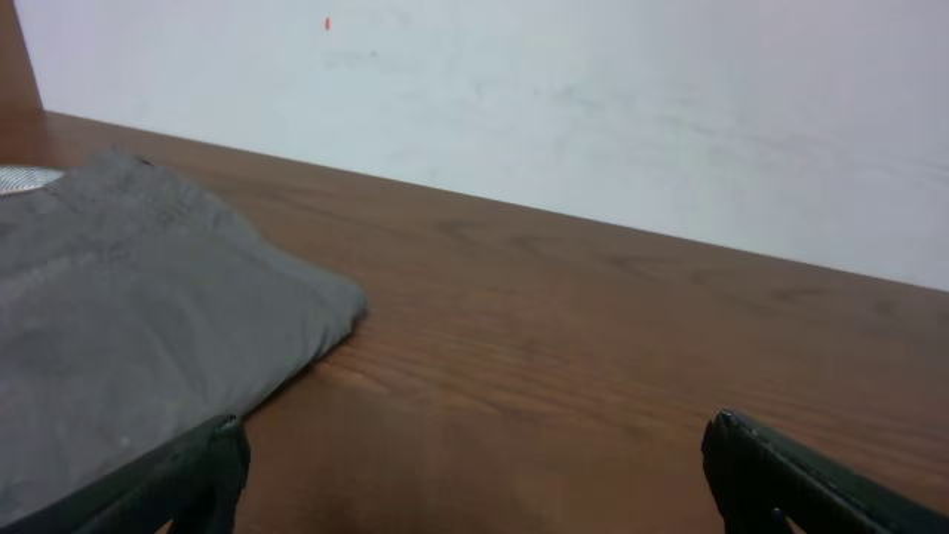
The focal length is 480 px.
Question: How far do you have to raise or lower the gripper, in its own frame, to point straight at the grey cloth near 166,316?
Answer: Down: 72 millimeters

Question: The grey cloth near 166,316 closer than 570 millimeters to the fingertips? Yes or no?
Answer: Yes

